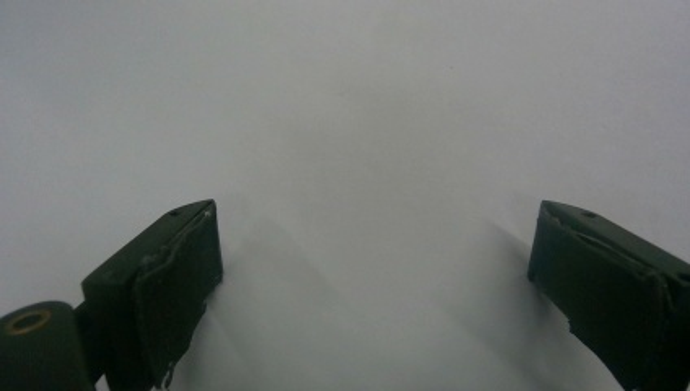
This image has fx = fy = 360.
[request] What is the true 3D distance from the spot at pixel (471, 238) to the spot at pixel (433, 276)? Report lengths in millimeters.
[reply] Around 19 millimeters, point to point.
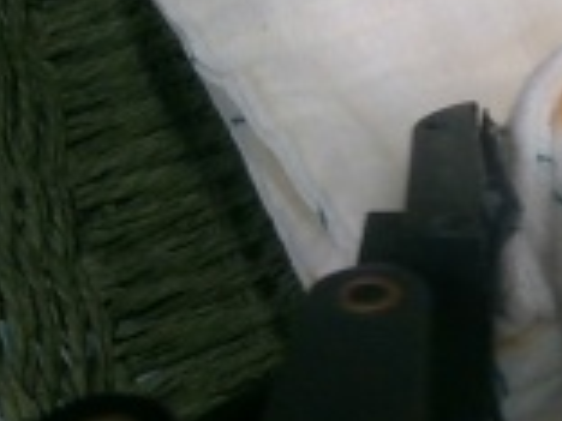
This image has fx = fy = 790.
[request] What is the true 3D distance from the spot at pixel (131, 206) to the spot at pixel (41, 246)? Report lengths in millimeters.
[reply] Around 28 millimeters, point to point.
